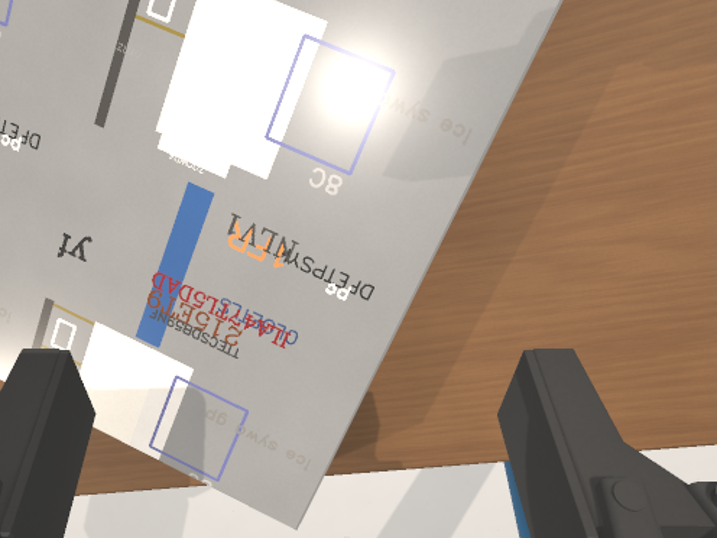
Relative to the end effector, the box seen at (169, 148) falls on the left.
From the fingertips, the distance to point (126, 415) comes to 10.0 cm.
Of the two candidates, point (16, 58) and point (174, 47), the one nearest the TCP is point (174, 47).
